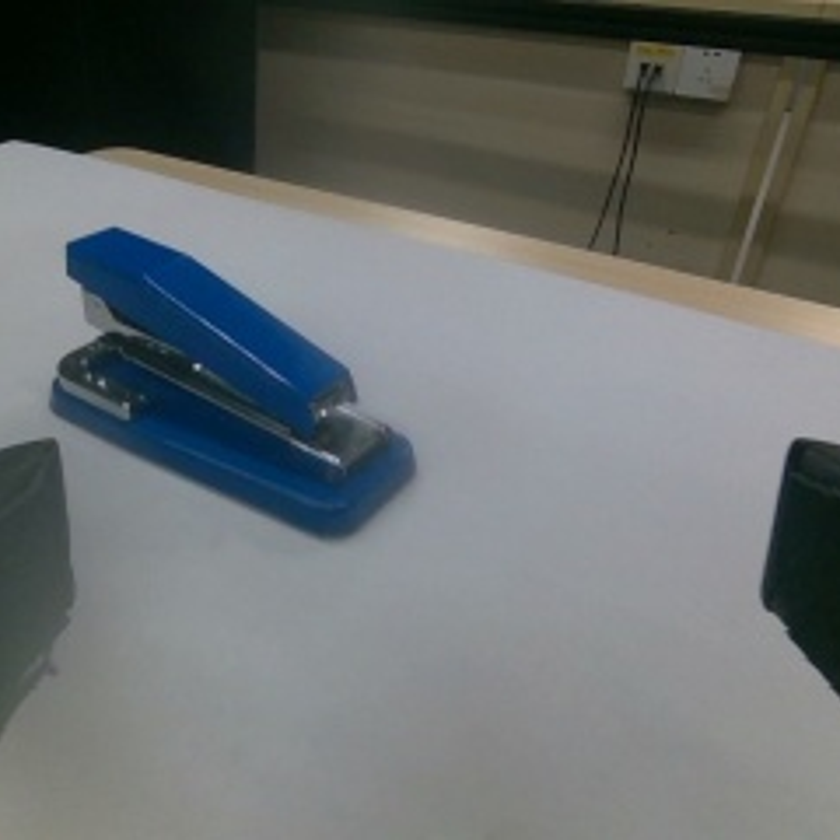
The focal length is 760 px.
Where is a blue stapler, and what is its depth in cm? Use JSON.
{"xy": [201, 383], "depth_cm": 25.3}
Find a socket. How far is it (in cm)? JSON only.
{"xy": [652, 54], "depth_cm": 125.0}
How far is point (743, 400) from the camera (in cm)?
29.3
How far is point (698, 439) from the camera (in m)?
0.271
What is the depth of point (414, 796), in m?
0.159
